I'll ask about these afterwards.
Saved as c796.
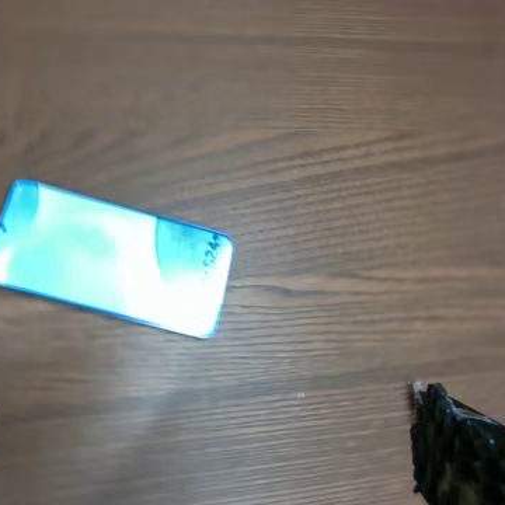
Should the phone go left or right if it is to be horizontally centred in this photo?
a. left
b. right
b
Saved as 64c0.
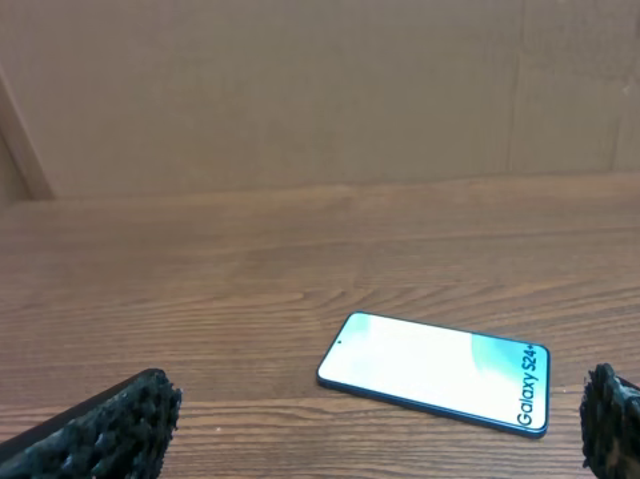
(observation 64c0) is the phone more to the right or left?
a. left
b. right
b
